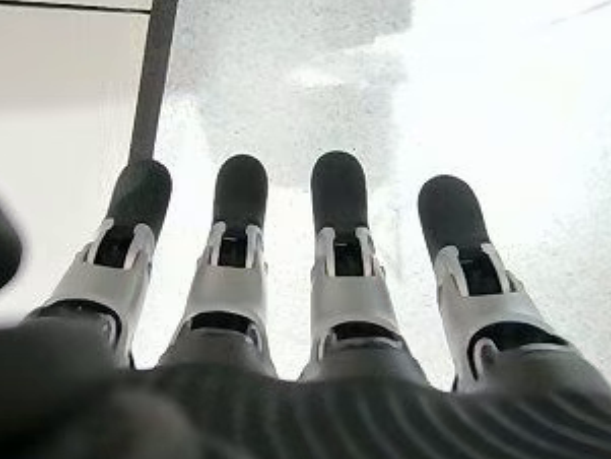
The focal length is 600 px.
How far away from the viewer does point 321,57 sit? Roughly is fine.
23 inches.
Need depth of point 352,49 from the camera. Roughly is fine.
22 inches.
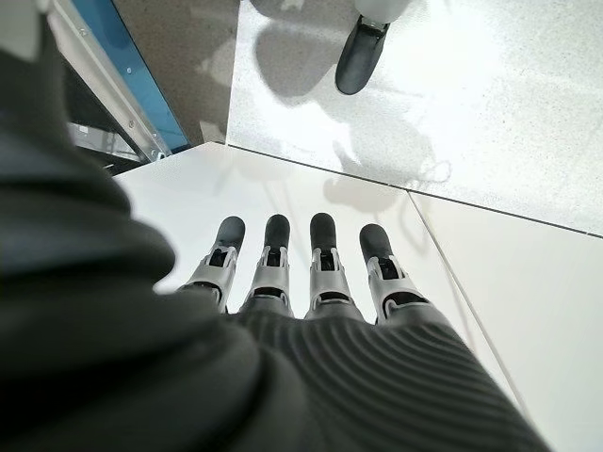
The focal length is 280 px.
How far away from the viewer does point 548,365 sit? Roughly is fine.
8 inches.
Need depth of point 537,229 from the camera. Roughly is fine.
18 inches.
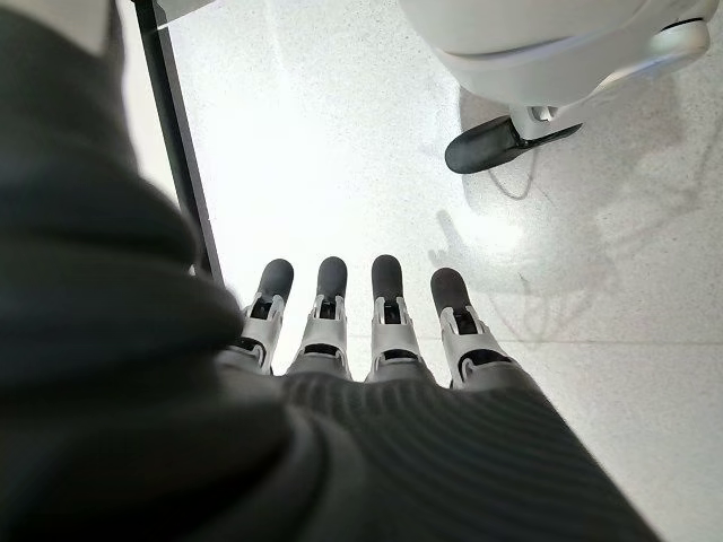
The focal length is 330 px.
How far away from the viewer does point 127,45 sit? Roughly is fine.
24 inches.
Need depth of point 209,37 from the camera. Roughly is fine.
27 inches.
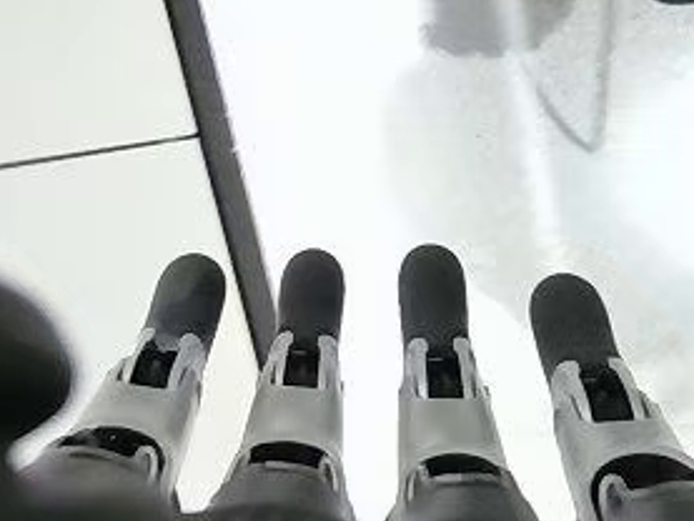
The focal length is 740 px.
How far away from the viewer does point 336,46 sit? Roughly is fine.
24 inches.
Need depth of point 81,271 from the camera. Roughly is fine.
17 inches.
